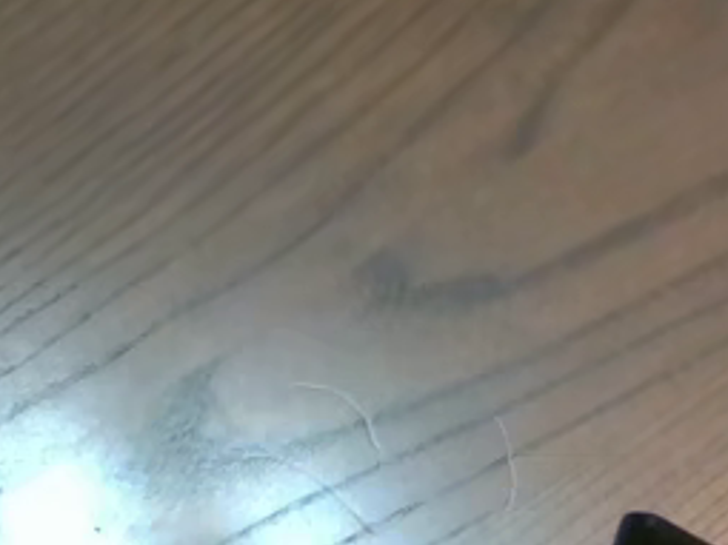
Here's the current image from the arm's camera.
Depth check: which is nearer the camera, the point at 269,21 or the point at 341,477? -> The point at 269,21.
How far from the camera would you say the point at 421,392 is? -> It's about 280 mm away.
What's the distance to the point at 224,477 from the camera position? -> The point at 224,477 sits about 269 mm away.
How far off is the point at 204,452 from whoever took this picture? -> It's 265 mm away.
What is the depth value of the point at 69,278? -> Roughly 237 mm.
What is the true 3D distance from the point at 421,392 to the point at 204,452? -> Just about 65 mm.
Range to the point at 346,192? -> I'd say 255 mm.
